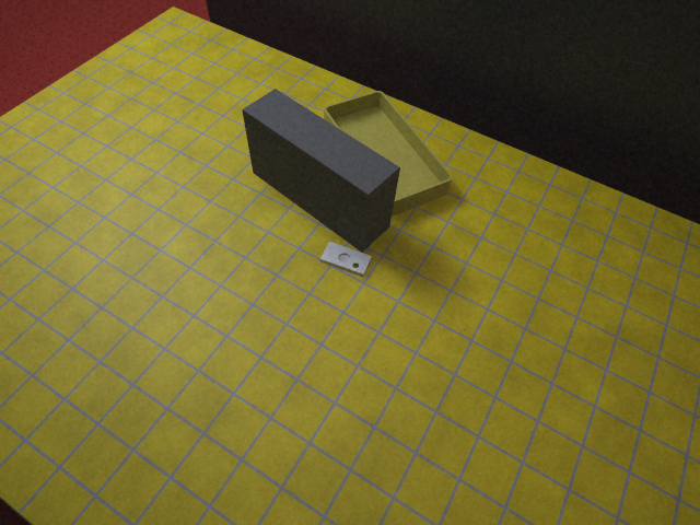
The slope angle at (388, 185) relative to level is 89 deg.
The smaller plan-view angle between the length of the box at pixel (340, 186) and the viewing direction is 53 deg.
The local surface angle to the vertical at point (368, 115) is 89 deg.
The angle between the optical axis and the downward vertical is 34 deg.
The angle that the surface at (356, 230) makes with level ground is 90 deg.
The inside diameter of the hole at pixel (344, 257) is 2 cm.
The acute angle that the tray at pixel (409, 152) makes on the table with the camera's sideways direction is 63 deg.
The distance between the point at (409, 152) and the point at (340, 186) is 26 cm.
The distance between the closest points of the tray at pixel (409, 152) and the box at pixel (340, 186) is 2 cm.
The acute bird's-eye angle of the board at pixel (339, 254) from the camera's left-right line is 22 deg.
